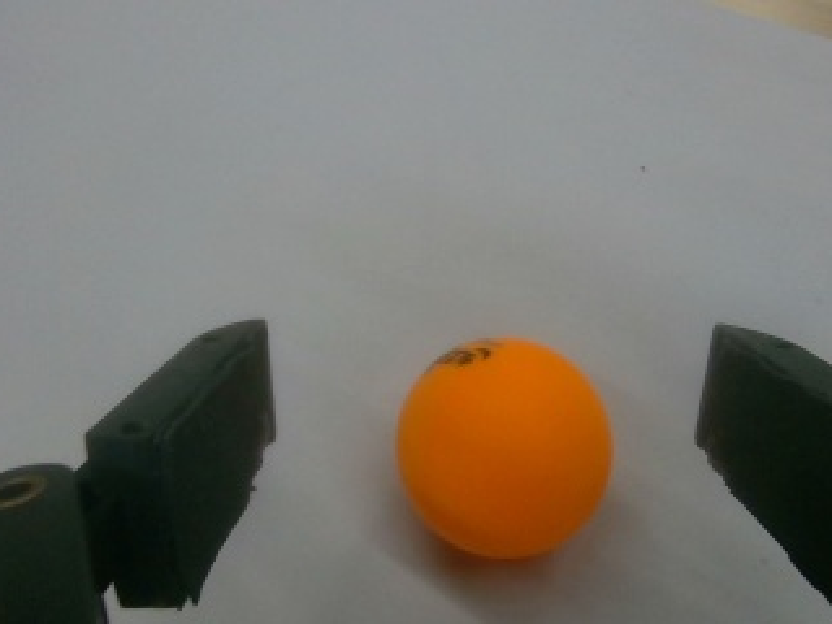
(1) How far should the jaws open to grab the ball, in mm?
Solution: 39 millimeters
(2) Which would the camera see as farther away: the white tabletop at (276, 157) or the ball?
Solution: the white tabletop
